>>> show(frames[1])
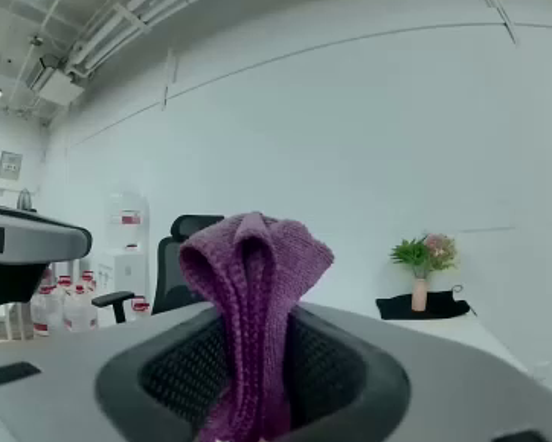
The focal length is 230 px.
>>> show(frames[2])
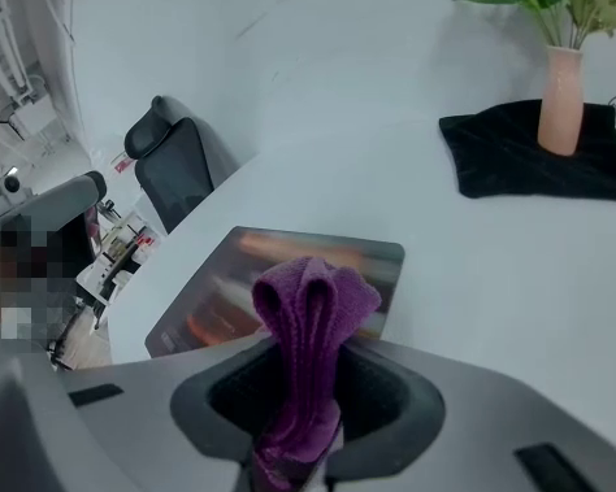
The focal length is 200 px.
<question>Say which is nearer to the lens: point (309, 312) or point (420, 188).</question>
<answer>Point (309, 312)</answer>
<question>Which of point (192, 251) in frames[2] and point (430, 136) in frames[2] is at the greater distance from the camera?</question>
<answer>Point (192, 251) in frames[2]</answer>
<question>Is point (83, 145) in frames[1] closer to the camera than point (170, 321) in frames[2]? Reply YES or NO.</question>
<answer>NO</answer>
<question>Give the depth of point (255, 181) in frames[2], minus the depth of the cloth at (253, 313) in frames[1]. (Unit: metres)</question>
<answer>0.311 m</answer>
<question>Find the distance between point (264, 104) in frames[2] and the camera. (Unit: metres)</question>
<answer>0.434 m</answer>
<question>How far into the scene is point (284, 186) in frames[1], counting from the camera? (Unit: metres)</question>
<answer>1.234 m</answer>
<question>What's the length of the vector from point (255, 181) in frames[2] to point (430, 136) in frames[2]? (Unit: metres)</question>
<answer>0.350 m</answer>
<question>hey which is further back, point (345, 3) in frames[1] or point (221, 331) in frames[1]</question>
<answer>Point (345, 3) in frames[1]</answer>
